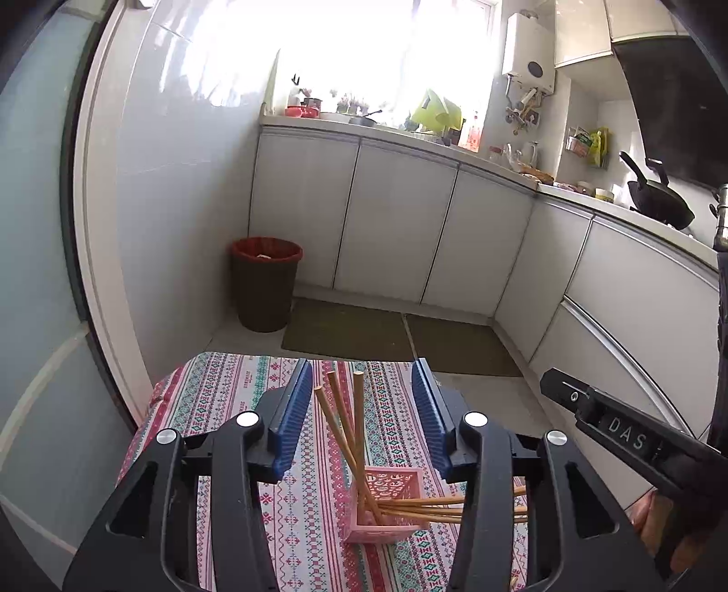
> camera to pixel (x=554, y=150) distance pls
Use a full sentence.
From the lens, pixel (x=554, y=150) is about 117.3 cm away.
> the depth at pixel (x=518, y=285)? Use a full sentence.
The depth at pixel (x=518, y=285) is 112.5 cm.
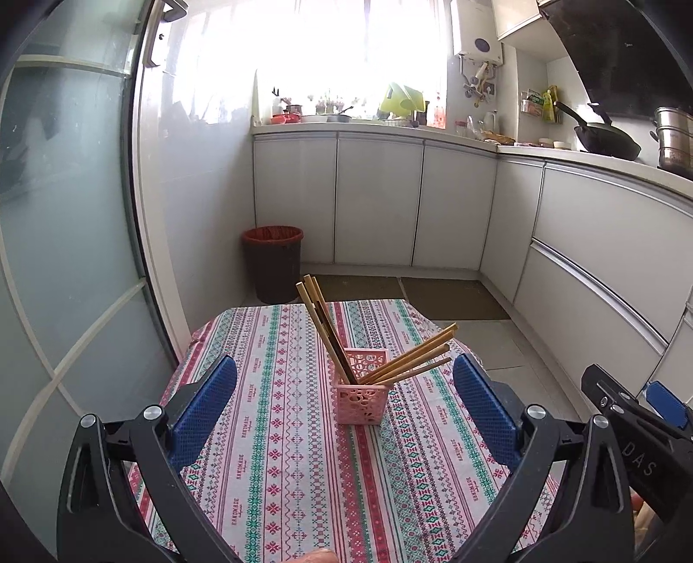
> camera to pixel (x=362, y=224) distance pls
Use a full sentence.
From the lens, pixel (x=362, y=224) is about 126.1 cm away.
> the depth at pixel (x=303, y=340)? Use a full sentence.
The depth at pixel (x=303, y=340) is 54.1 cm.
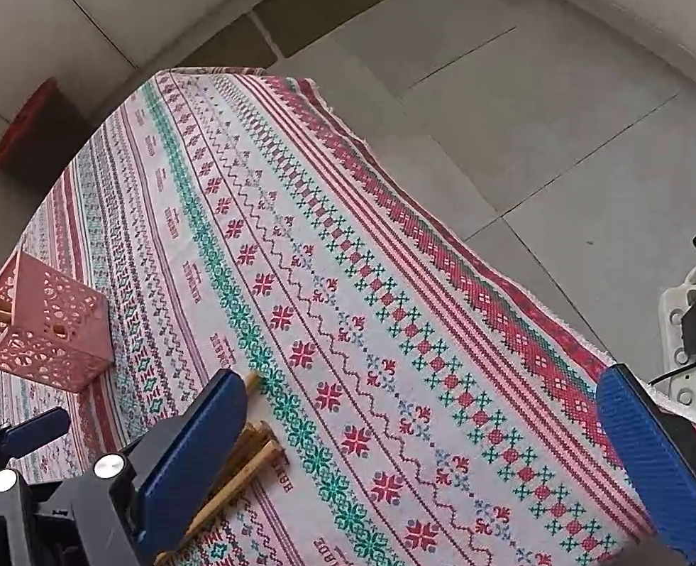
> camera to pixel (x=141, y=432) distance pls
Use a full sentence.
From the lens, pixel (x=141, y=432) is about 27.6 cm away.
> the depth at pixel (x=59, y=351)? Use a full sentence.
The depth at pixel (x=59, y=351) is 27.7 cm.
